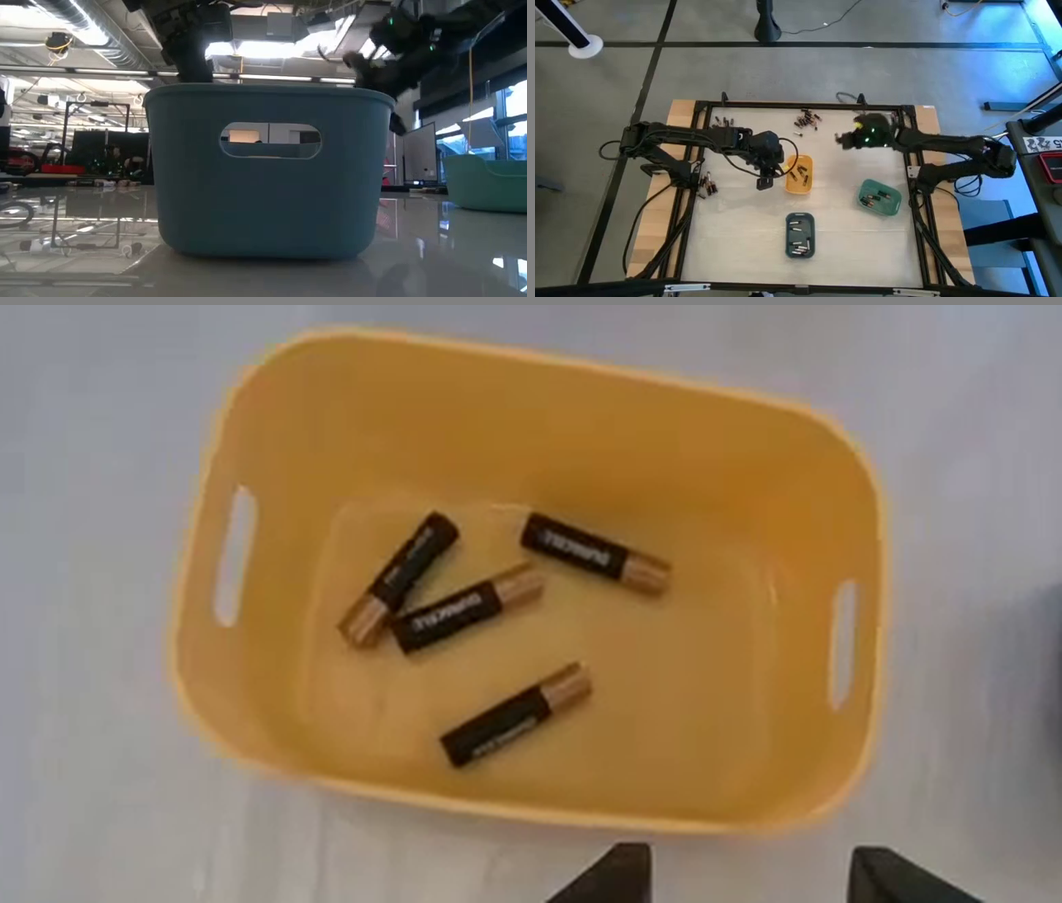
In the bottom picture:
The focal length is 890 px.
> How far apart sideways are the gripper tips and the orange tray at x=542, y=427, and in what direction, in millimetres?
36 left
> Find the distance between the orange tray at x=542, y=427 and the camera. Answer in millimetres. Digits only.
225
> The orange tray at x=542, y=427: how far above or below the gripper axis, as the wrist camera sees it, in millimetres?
52 up
